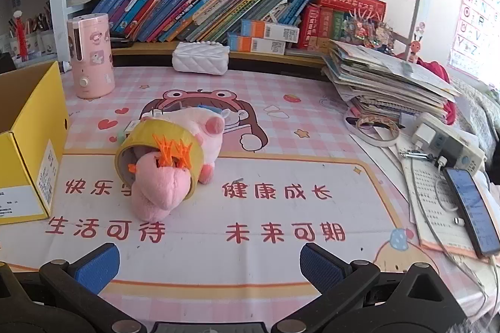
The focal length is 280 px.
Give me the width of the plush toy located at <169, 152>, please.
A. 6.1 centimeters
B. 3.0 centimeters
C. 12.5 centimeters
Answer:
C. 12.5 centimeters
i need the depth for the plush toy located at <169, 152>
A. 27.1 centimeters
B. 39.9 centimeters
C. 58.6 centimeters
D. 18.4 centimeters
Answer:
A. 27.1 centimeters
